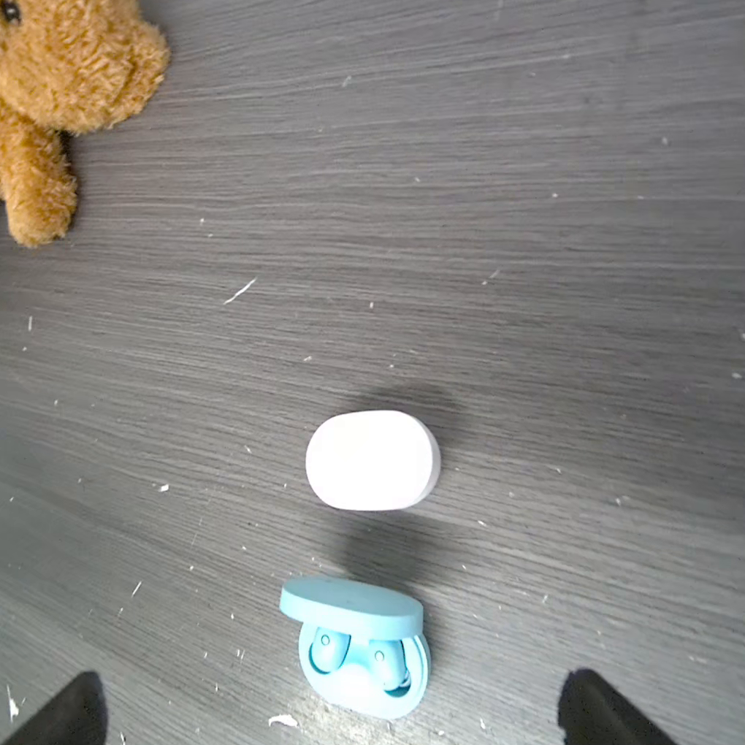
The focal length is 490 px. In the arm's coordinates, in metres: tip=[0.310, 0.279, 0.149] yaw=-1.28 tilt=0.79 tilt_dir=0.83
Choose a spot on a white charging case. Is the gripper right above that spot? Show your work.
White charging case: at (372, 460)
Spot straight below the gripper: (477, 593)
Offset right in the image ≈ -0.035 m
Offset up in the image ≈ 0.052 m
Image right, in the arm's axes = (cos(yaw), sin(yaw)) = (cos(-1.28), sin(-1.28)) = (0.287, -0.958)
Image up, in the arm's axes = (-sin(yaw), cos(yaw)) = (0.958, 0.287)
Move = offset right · image right + offset up · image up = -0.035 · (0.287, -0.958) + 0.052 · (0.958, 0.287) = (0.040, 0.048) m
Goal = tip + move = (0.310, 0.279) + (0.040, 0.048) = (0.350, 0.327) m
Length of the move = √(0.040² + 0.048²) = 0.062 m
Lined up (within 0.02 m)? 0.062 ≥ 0.02, so no
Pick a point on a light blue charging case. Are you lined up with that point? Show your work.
Light blue charging case: at (363, 678)
Spot straight below the gripper: (477, 593)
Offset right in the image ≈ -0.043 m
Offset up in the image ≈ -0.031 m
Image right, in the arm's axes = (cos(yaw), sin(yaw)) = (cos(-1.28), sin(-1.28)) = (0.287, -0.958)
Image up, in the arm's axes = (-sin(yaw), cos(yaw)) = (0.958, 0.287)
Move = offset right · image right + offset up · image up = -0.043 · (0.287, -0.958) + (-0.031) · (0.958, 0.287) = (-0.042, 0.032) m
Goal = tip + move = (0.310, 0.279) + (-0.042, 0.032) = (0.268, 0.311) m
Length of the move = √((-0.042)² + 0.032²) = 0.053 m
Lined up (within 0.02 m)? 0.053 ≥ 0.02, so no
